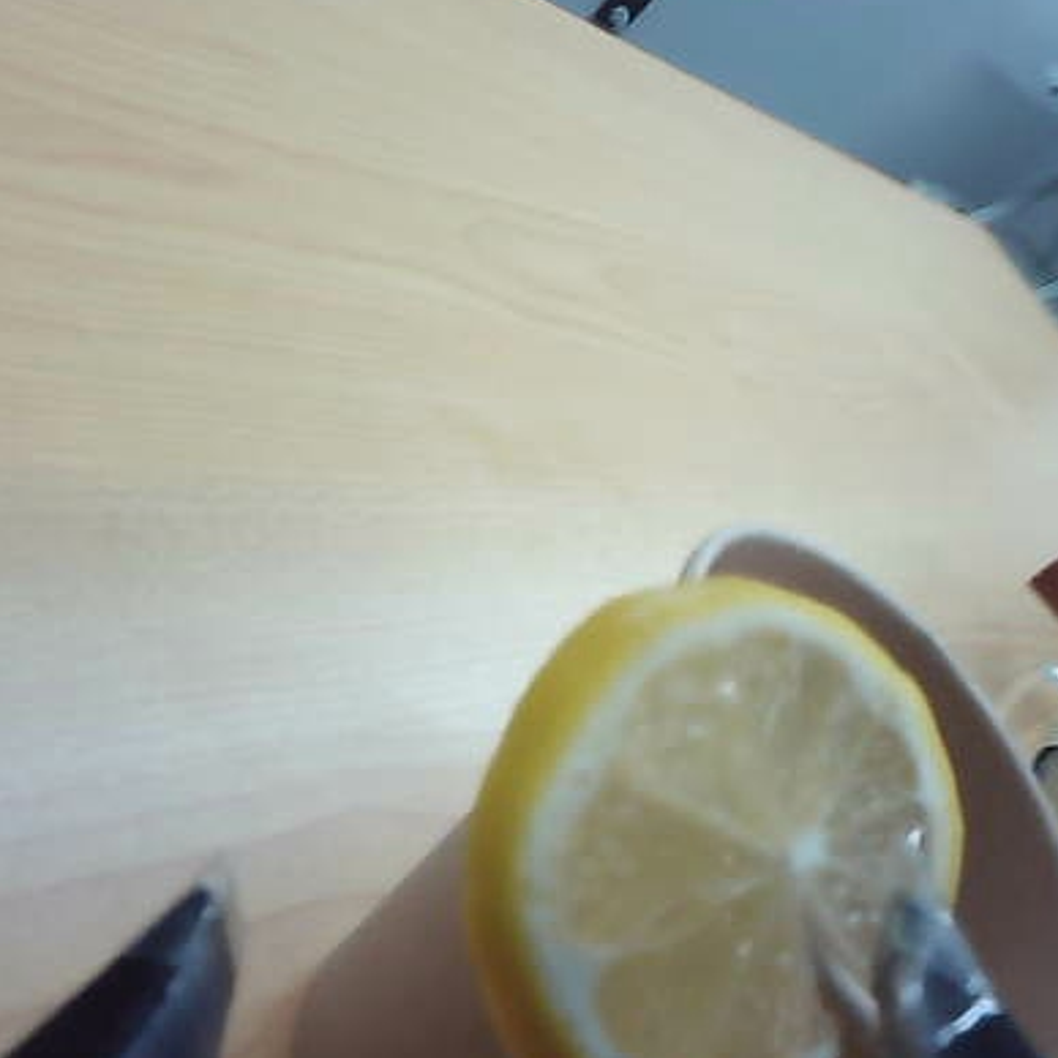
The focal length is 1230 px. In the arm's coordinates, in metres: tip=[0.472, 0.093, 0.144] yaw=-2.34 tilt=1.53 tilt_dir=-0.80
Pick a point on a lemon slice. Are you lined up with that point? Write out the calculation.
Lemon slice: at (713, 854)
Spot straight below the gripper: (504, 978)
Error right in the image ≈ 0.015 m
Error up in the image ≈ 0.015 m
Image right, in the arm's axes = (cos(yaw), sin(yaw)) = (cos(-2.34), sin(-2.34)) = (-0.696, -0.718)
Image up, in the arm's axes = (-sin(yaw), cos(yaw)) = (0.718, -0.696)
Move = error right × image right + error up × image up = 0.015 × (-0.696, -0.718) + 0.015 × (0.718, -0.696) = (0.000, -0.021) m
Goal = tip + move = (0.472, 0.093) + (0.000, -0.021) = (0.472, 0.072) m
Length of the move = √(0.000² + (-0.021)²) = 0.021 m
Lined up (within 0.02 m)? 0.021 ≥ 0.02, so no
